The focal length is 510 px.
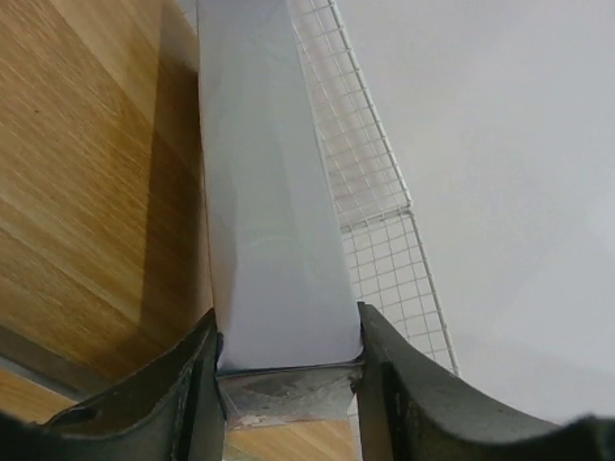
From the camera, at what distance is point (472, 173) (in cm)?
36.3

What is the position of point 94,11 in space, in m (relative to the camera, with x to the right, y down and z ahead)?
(-0.068, -0.070, 0.163)

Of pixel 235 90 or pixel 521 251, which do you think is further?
pixel 521 251

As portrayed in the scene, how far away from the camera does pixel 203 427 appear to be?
9.1cm

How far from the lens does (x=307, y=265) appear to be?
0.432 ft

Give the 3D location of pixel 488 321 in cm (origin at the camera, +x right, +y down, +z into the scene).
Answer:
(19.2, 9.7, 53.9)

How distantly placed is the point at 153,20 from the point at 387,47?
0.433ft

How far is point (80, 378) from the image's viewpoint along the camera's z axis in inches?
4.38

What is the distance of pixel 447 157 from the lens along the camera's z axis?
35.0 centimetres

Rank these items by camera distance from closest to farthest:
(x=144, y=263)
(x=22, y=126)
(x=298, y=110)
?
1. (x=22, y=126)
2. (x=144, y=263)
3. (x=298, y=110)

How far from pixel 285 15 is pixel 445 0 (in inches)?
4.31

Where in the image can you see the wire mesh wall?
(378, 187)

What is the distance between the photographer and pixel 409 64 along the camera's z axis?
29.3 cm

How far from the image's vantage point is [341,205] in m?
0.374

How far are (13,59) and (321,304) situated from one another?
9.3 centimetres

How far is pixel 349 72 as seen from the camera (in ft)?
0.939

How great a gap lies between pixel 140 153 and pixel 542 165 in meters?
0.298

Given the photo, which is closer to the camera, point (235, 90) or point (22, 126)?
point (22, 126)
